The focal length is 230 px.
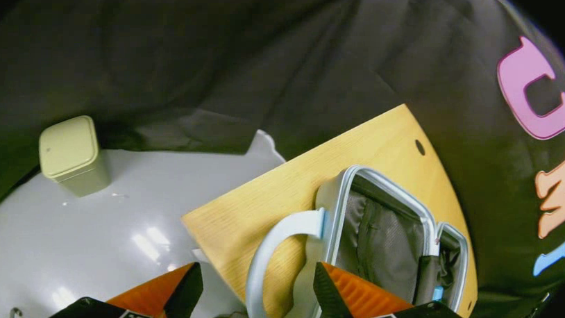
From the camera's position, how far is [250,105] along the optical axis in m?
0.817

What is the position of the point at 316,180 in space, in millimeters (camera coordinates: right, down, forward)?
(46, 31, 290)

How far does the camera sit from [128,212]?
2.219ft

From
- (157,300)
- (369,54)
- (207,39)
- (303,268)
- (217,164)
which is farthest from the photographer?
(217,164)

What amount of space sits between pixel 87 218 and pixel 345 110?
110.4cm

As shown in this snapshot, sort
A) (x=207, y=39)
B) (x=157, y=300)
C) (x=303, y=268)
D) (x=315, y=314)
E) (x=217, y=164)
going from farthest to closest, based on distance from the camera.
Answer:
(x=217, y=164)
(x=207, y=39)
(x=303, y=268)
(x=315, y=314)
(x=157, y=300)

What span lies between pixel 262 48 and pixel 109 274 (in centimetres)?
105.2

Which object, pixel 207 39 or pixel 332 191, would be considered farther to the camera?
pixel 207 39

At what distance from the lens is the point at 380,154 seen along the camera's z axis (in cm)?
44.6

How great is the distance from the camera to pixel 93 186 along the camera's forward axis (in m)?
0.599

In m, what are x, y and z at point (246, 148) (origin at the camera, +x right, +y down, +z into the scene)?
(-0.167, -0.058, 1.015)

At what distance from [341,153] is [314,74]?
56.1 cm

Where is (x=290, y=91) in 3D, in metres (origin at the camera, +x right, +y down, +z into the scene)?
(0.036, -0.311, 0.860)

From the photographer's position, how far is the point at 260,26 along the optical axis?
1.675ft

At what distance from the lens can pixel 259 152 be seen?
1.080 metres

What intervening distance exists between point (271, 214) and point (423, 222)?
24.6 cm

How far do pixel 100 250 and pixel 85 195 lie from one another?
256 millimetres

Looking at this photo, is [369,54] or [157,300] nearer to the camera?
[157,300]

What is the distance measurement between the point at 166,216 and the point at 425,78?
1075mm

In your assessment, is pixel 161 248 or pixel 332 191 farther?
pixel 161 248

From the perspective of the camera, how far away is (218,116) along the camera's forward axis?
2.633ft

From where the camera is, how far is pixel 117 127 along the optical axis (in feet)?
2.064

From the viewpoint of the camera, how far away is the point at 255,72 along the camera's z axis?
2.344 feet
